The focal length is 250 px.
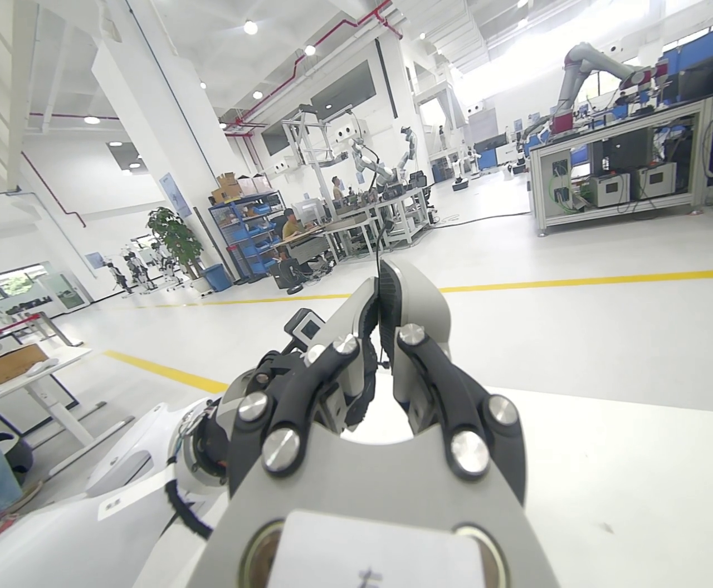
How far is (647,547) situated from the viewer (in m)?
0.256

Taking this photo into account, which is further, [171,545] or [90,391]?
[90,391]

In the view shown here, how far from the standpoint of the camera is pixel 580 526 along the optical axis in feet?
0.946

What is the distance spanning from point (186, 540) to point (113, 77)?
6148 millimetres

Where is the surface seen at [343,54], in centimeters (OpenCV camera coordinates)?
(-78.0, -506.8, 570.1)

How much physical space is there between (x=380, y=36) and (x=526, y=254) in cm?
615.5

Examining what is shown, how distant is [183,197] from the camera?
14.178 ft

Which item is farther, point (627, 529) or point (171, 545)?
point (171, 545)

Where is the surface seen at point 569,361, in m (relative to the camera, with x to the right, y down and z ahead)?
(0.992, 0.449, 1.285)

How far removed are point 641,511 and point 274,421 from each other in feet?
1.513

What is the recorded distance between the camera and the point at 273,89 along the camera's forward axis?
6.287 meters

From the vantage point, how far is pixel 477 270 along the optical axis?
2.549 m

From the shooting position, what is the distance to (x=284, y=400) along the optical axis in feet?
0.229

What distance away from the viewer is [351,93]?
625.7 centimetres

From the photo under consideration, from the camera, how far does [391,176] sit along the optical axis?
153.20 inches

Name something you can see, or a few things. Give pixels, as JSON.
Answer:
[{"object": "zip tie", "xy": [379, 251]}]

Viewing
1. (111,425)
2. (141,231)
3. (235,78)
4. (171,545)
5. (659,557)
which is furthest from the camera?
(141,231)

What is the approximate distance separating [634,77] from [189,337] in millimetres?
5615
